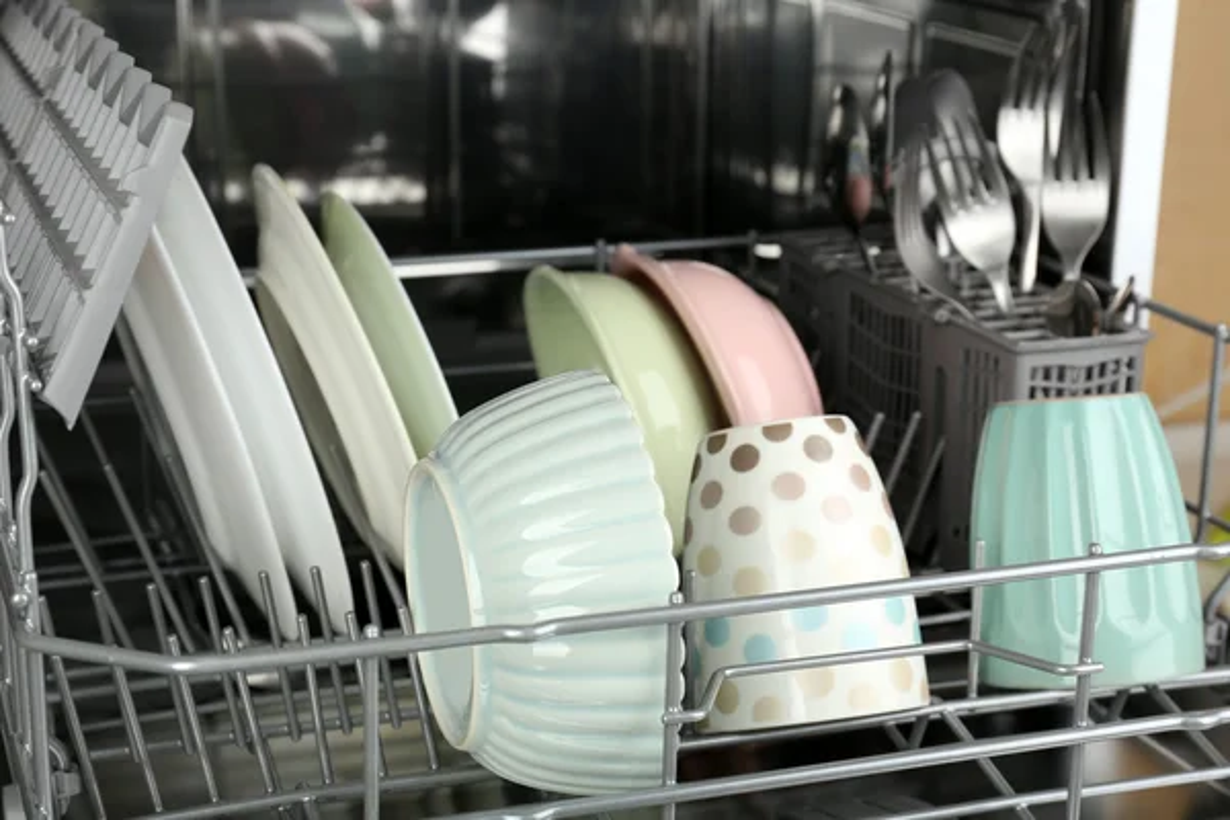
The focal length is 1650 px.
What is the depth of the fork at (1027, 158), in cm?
85.9
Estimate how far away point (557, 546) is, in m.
0.558
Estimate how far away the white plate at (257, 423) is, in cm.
68.2
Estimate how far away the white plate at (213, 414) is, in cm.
67.0
